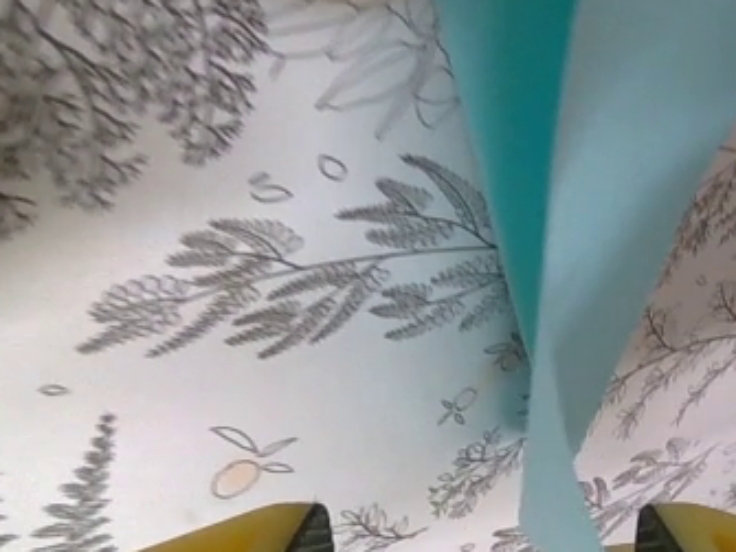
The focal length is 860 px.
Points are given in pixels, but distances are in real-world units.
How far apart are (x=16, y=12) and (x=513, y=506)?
16.8cm

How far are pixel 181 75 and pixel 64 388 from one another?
0.046m

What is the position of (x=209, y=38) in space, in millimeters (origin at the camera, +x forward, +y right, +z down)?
(109, -20, -30)

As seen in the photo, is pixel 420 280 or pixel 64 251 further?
pixel 420 280

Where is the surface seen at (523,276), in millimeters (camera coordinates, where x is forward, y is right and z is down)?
(162, 30, 0)

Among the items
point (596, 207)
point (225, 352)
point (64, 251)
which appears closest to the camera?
point (64, 251)

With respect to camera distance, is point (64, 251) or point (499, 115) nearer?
point (64, 251)

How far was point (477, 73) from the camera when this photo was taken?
0.441ft

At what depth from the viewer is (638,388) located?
22.8 cm

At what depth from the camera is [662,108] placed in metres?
0.165

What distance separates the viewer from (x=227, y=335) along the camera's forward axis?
0.443 ft

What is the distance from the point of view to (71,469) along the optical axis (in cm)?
13.1

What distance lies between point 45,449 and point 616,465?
0.167 metres

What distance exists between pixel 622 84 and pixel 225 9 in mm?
80

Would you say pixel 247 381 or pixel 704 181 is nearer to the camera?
pixel 247 381

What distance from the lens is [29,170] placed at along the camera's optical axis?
4.13 inches

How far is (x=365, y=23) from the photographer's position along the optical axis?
0.120 m

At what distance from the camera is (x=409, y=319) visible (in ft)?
0.519

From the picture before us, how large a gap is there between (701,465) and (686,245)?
0.115 meters

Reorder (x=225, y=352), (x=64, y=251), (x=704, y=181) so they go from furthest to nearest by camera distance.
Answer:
(x=704, y=181) → (x=225, y=352) → (x=64, y=251)

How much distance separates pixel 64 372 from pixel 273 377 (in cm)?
3.5

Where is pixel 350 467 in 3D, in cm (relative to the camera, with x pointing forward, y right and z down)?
(17.0, -0.3, 3.7)

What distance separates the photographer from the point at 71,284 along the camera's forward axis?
0.380 feet
